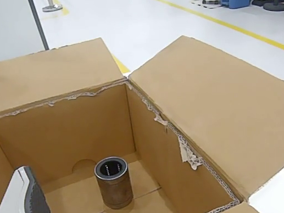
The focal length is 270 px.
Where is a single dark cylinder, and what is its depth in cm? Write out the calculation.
Pixel: (114, 184)
Opposite edges: (109, 157), (118, 209)
Apparent span = √((118 - 109)² + (209 - 157)²) = 53 px
True span ≈ 8.5 cm
Distance from the camera = focal length × true span / apparent span = 270 × 8.5 / 53 = 43.3 cm
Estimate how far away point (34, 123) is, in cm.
43.0
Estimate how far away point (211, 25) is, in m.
3.026
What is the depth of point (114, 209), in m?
0.437
